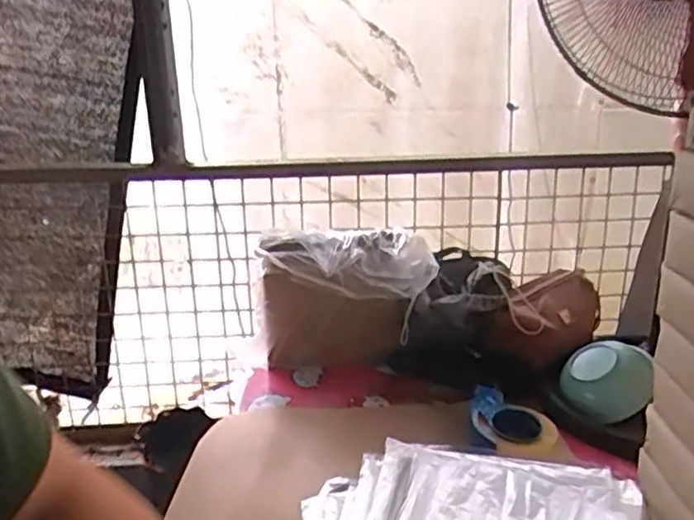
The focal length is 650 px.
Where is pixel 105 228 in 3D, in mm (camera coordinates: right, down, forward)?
(-493, -65, 1334)

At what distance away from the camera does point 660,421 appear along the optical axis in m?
0.778

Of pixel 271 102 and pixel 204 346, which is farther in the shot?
pixel 271 102

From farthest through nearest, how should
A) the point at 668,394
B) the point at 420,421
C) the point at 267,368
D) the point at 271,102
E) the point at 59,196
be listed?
the point at 271,102 > the point at 59,196 > the point at 267,368 > the point at 420,421 > the point at 668,394

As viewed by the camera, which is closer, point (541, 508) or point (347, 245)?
point (541, 508)

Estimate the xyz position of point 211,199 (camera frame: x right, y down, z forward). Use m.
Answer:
(-0.256, -0.114, 1.232)

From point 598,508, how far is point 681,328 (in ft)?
0.803

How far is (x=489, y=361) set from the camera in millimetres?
1177

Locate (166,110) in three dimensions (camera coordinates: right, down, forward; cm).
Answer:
(-30.7, -25.5, 111.1)

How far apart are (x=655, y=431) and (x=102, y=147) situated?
1177mm

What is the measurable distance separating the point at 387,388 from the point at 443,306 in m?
0.179

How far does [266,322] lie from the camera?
1.283m

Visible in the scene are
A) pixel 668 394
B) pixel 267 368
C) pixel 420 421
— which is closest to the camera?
pixel 668 394

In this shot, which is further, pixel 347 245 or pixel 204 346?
pixel 204 346

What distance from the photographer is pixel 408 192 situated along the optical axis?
1.262 meters

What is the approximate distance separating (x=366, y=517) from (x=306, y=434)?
303 mm

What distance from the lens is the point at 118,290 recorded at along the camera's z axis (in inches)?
51.59

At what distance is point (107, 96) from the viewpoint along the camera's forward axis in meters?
1.423

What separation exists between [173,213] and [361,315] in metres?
0.411

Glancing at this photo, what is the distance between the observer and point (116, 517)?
41.3 centimetres

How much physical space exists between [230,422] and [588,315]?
70.0 centimetres

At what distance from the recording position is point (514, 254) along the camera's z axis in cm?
131.4

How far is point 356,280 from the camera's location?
1.178 m
